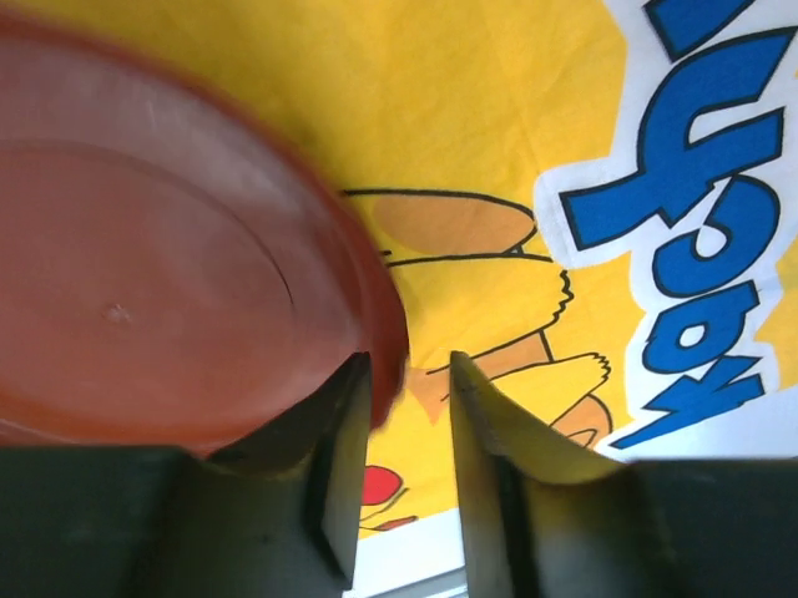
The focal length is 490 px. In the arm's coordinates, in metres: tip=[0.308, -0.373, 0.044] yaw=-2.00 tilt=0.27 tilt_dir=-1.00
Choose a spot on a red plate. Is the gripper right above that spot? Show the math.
Red plate: pixel (190, 283)
Spot straight below the gripper: (401, 327)
Gap right in the picture: about -0.062 m
Gap up in the picture: about 0.023 m
Picture right, in the arm's axes = (cos(yaw), sin(yaw)) = (cos(-2.00), sin(-2.00)) = (-0.416, -0.909)
Picture up, in the arm's axes = (-sin(yaw), cos(yaw)) = (0.909, -0.416)
Move = gap right * picture right + gap up * picture up = -0.062 * (-0.416, -0.909) + 0.023 * (0.909, -0.416) = (0.047, 0.047) m
Goal = tip + move = (0.308, -0.373) + (0.047, 0.047) = (0.355, -0.326) m
Distance to move = sqrt(0.047^2 + 0.047^2) = 0.066 m
Lined up (within 0.02 m)? 0.066 >= 0.02, so no
